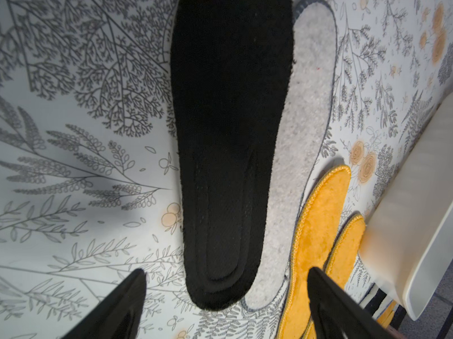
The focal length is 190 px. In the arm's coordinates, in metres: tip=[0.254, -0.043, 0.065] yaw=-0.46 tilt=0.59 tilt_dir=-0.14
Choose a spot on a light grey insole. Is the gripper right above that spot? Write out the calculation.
Light grey insole: pixel (307, 107)
Where the gripper would land: (190, 231)
Gap right in the image ≈ 0.111 m
Gap up in the image ≈ 0.075 m
Image right, in the arm's axes = (cos(yaw), sin(yaw)) = (cos(-0.46), sin(-0.46)) = (0.896, -0.444)
Image up, in the arm's axes = (-sin(yaw), cos(yaw)) = (0.444, 0.896)
Move = gap right × image right + gap up × image up = 0.111 × (0.896, -0.444) + 0.075 × (0.444, 0.896) = (0.133, 0.018) m
Target = tip + move = (0.254, -0.043) + (0.133, 0.018) = (0.387, -0.025) m
Distance to move = √(0.133² + 0.018²) = 0.134 m
Lined up (within 0.02 m)? 0.134 ≥ 0.02, so no
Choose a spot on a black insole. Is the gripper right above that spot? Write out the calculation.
Black insole: pixel (231, 51)
Where the gripper would land: (190, 231)
Gap right in the image ≈ 0.029 m
Gap up in the image ≈ 0.105 m
Image right, in the arm's axes = (cos(yaw), sin(yaw)) = (cos(-0.46), sin(-0.46)) = (0.896, -0.444)
Image up, in the arm's axes = (-sin(yaw), cos(yaw)) = (0.444, 0.896)
Move = gap right × image right + gap up × image up = 0.029 × (0.896, -0.444) + 0.105 × (0.444, 0.896) = (0.073, 0.081) m
Target = tip + move = (0.254, -0.043) + (0.073, 0.081) = (0.327, 0.038) m
Distance to move = √(0.073² + 0.081²) = 0.109 m
Lined up (within 0.02 m)? 0.109 ≥ 0.02, so no
